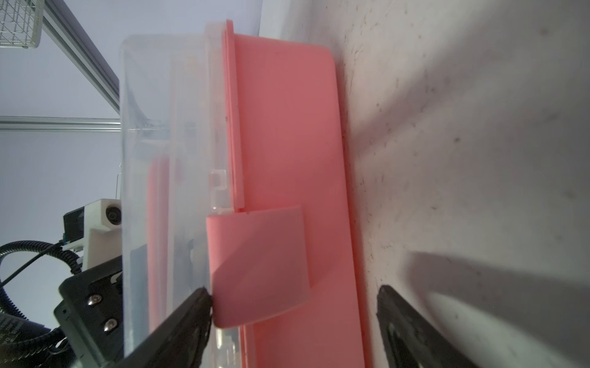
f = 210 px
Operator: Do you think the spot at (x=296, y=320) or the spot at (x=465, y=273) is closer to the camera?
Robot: The spot at (x=465, y=273)
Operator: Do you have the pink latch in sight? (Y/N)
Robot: Y
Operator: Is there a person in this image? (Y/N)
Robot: N
